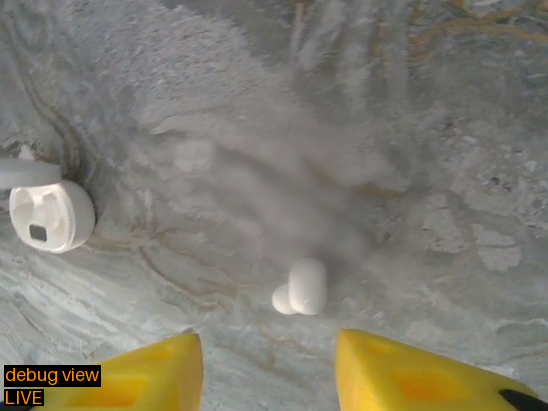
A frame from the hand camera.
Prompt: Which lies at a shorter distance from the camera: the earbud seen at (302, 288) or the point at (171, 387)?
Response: point at (171, 387)

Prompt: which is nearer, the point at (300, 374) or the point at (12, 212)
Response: point at (300, 374)

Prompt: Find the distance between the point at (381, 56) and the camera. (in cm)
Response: 13.4

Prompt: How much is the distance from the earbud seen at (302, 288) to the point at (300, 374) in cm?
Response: 4.6

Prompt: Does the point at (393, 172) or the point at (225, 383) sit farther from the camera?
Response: point at (225, 383)

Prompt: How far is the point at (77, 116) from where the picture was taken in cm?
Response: 21.2

